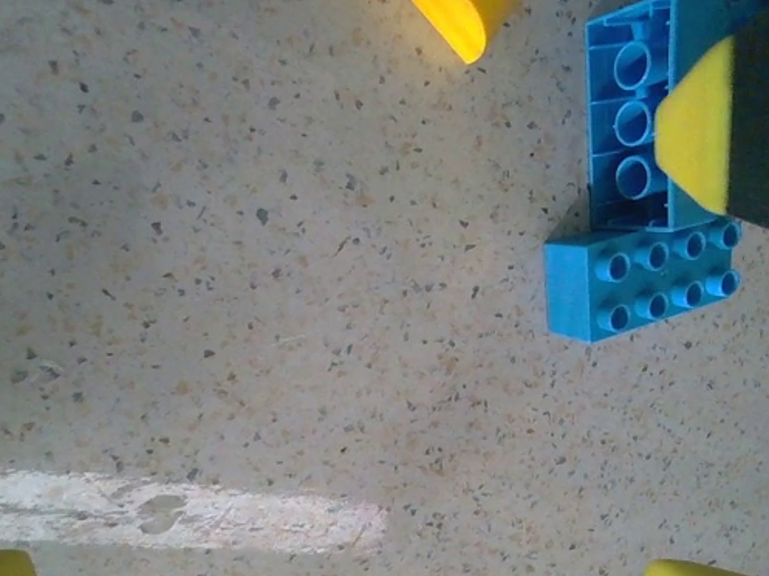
the blue lego located at (613, 282) physical width - 2.9 centimeters
the blue lego located at (613, 282) overall length - 6.3 centimeters
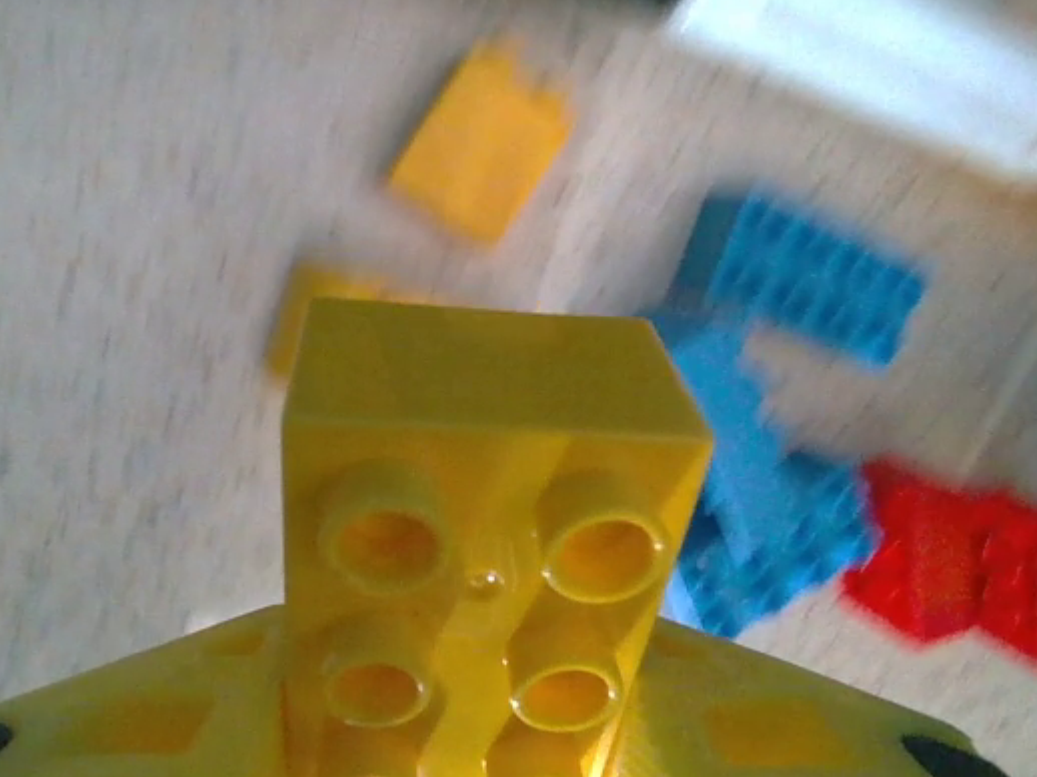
the yellow lego located at (495, 129) physical width - 3.1 centimeters
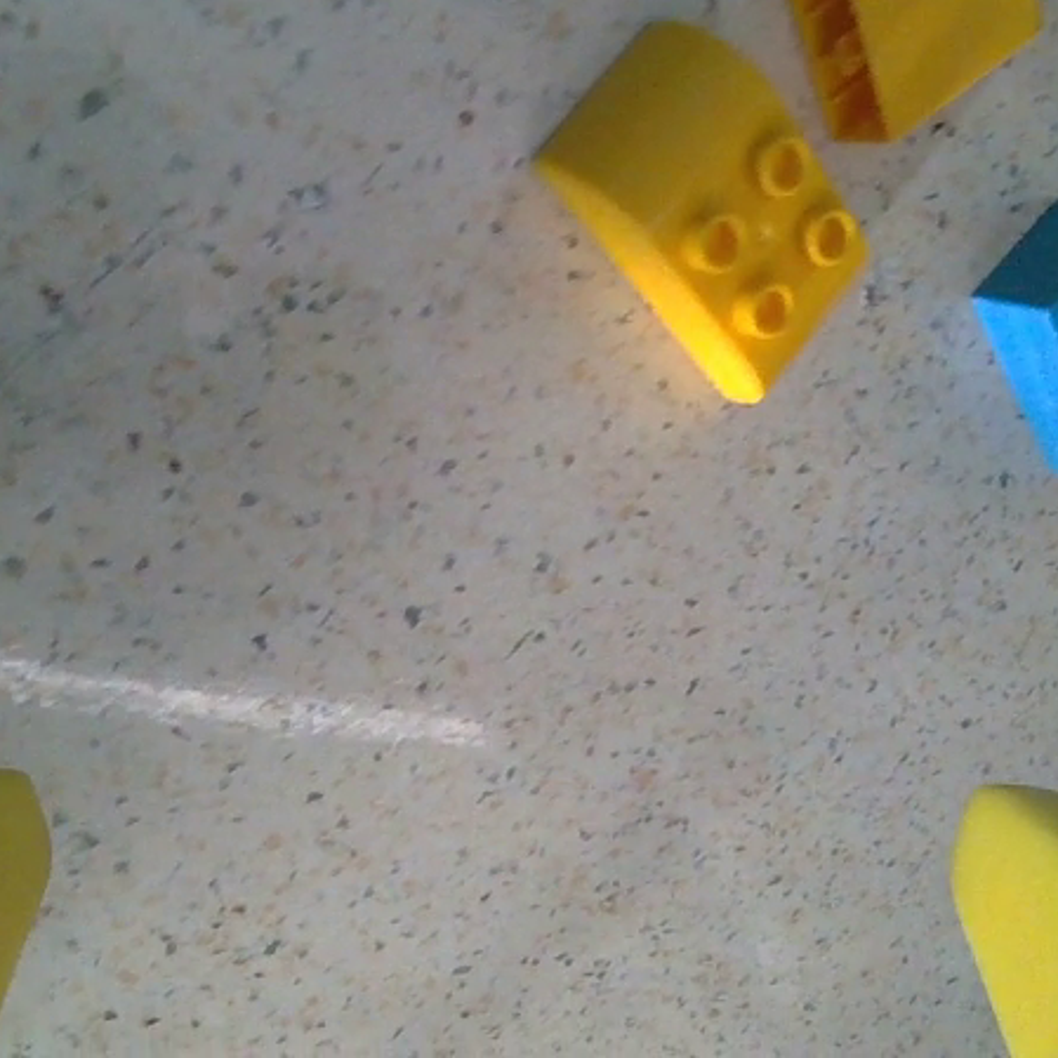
the yellow-orange lego brick located at (684, 163) physical width - 3.4 centimeters
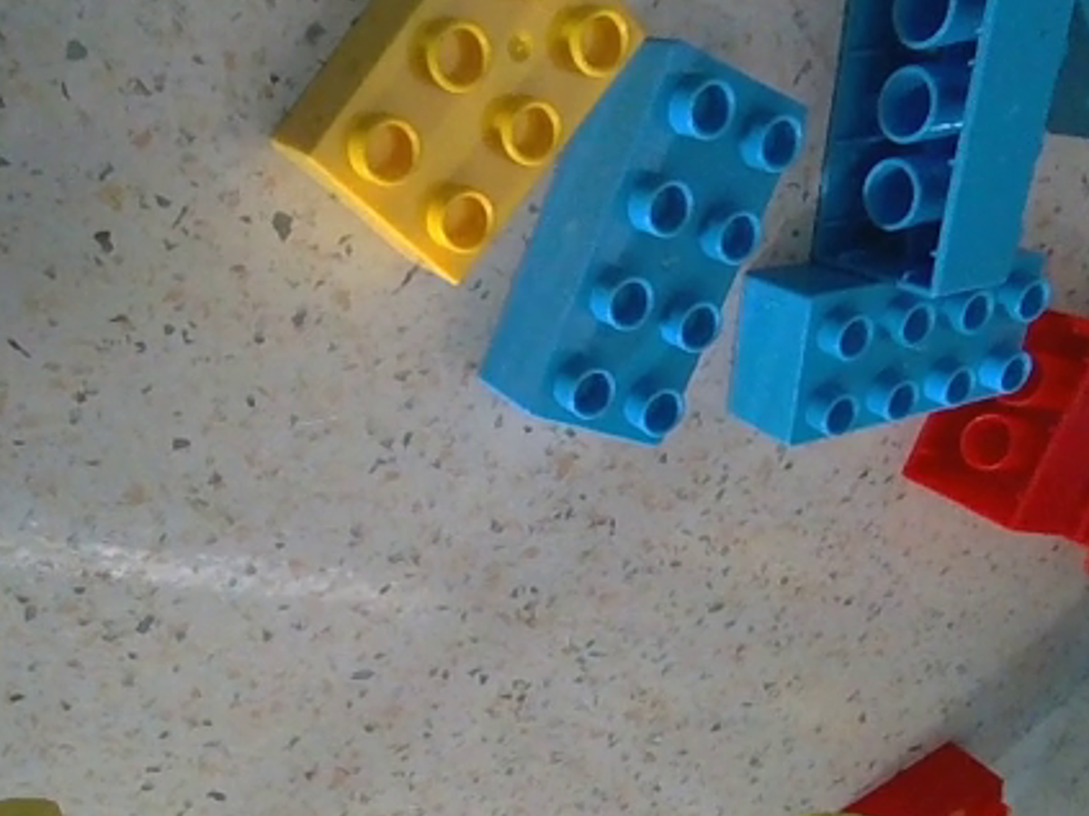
the studded blue brick located at (662, 184) physical width - 3.5 centimeters
